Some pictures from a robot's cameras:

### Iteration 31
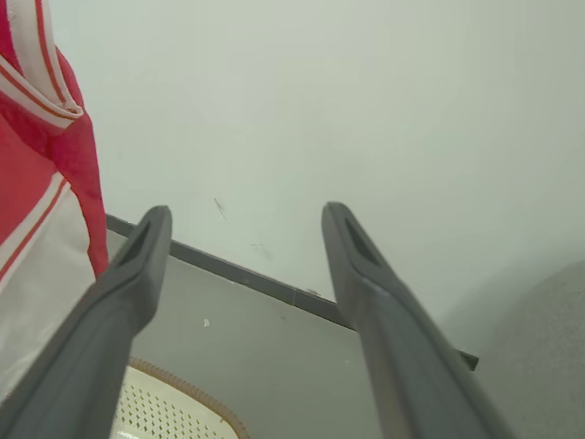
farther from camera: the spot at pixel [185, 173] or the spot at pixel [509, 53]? the spot at pixel [185, 173]
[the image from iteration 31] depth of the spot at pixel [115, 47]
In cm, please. approximately 53.5 cm
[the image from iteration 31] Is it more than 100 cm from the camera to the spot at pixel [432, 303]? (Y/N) N

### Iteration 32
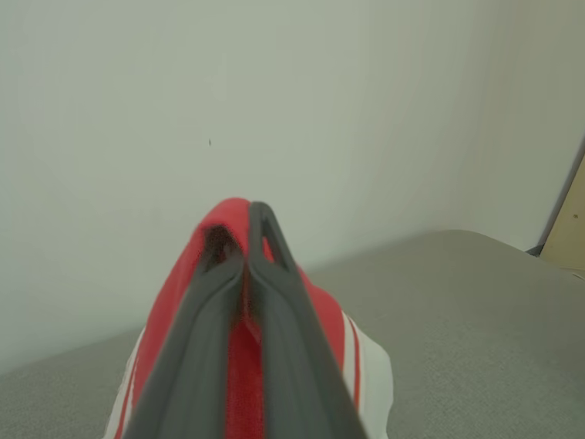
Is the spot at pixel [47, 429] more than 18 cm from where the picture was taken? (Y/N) Y
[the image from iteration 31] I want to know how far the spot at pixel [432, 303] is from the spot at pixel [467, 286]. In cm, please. approximately 5.7 cm
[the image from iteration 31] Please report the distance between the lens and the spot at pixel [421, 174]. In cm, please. approximately 47.9 cm
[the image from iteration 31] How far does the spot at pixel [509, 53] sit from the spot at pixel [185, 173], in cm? approximately 46.4 cm
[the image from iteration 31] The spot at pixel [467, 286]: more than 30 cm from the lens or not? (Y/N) Y
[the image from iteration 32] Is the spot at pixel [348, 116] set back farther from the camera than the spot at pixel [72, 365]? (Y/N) Y
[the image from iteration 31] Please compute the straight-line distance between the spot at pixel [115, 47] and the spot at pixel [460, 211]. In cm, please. approximately 52.8 cm
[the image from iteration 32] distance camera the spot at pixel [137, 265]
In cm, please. approximately 44.2 cm
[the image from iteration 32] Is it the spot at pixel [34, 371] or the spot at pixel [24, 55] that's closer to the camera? the spot at pixel [24, 55]
